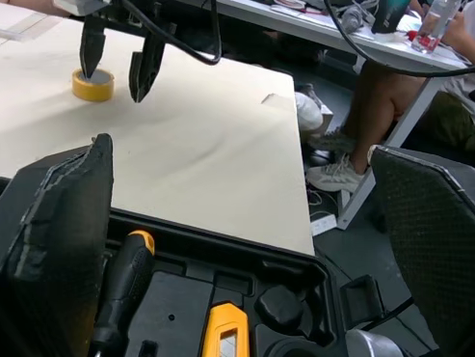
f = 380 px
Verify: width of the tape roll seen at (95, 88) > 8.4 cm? Nope
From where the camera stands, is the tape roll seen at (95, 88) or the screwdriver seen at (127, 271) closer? screwdriver
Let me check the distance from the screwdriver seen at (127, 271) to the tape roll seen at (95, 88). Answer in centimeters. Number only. 25.4
